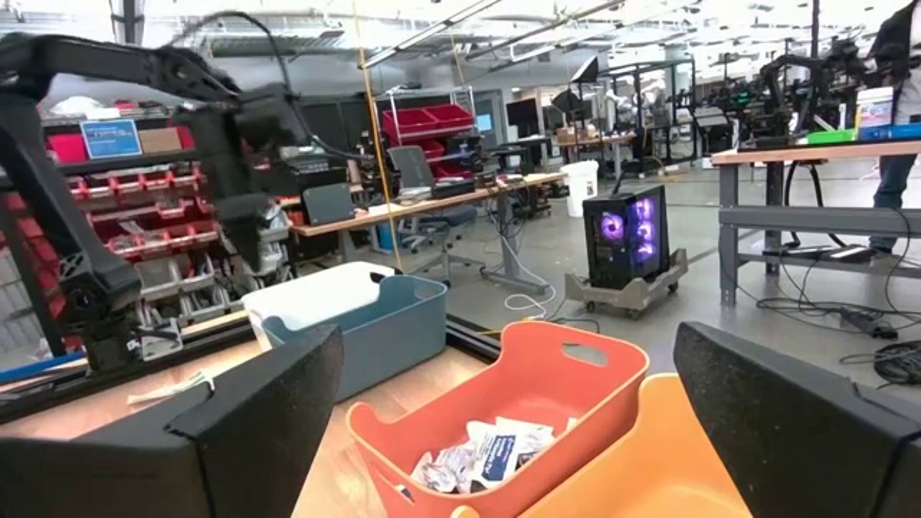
sideways move needed to align with the orange bin at [544, 387] (millimetres)?
Answer: right 67 millimeters
How far does the TCP still need to travel forward to reach the level of the orange bin at [544, 387] (millimetres)?
Answer: 274 millimeters
